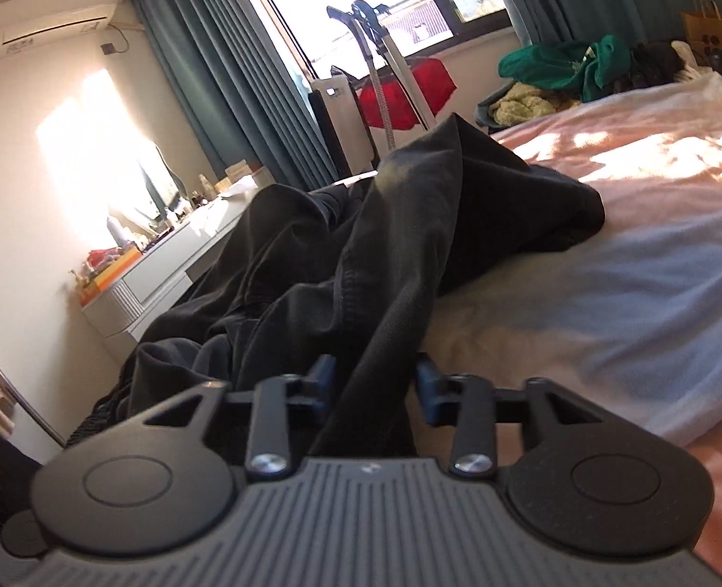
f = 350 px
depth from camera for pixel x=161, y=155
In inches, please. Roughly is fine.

65 inches

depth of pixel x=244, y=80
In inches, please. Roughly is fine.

64 inches

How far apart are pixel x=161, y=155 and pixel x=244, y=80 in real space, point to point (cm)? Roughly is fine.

63 centimeters

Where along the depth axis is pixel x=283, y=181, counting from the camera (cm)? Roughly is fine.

192 centimeters

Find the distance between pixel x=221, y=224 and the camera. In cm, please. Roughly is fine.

149 centimeters

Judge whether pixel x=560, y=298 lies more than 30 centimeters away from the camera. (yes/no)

no

